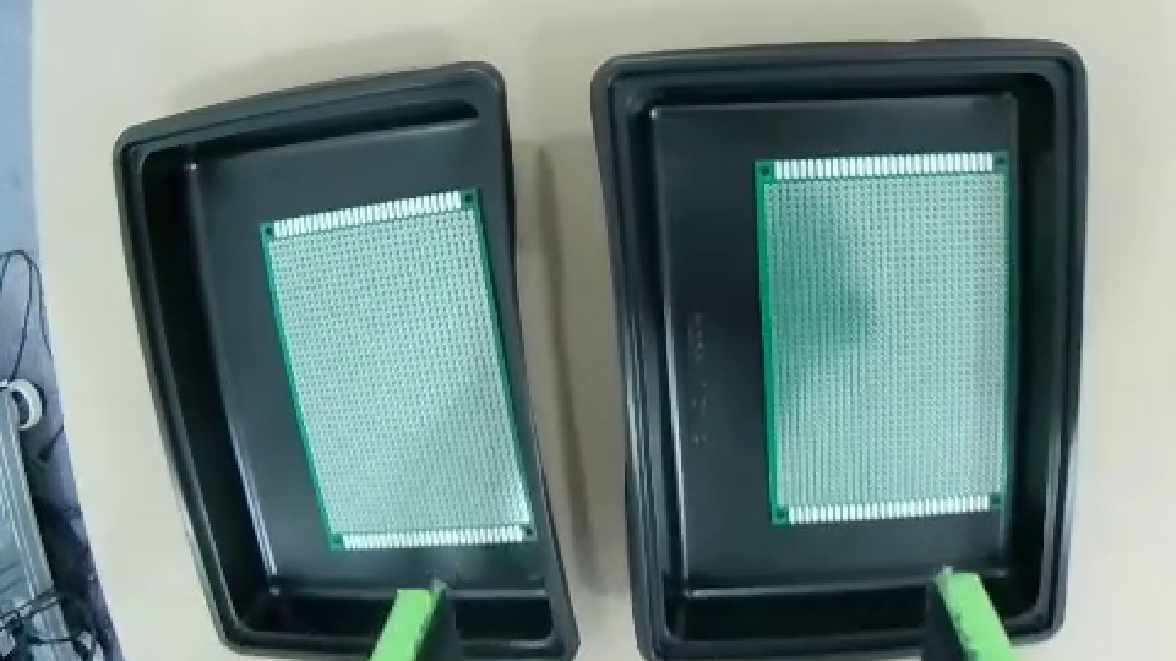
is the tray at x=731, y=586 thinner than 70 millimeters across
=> No
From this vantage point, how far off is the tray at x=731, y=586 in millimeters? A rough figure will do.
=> 296 millimeters
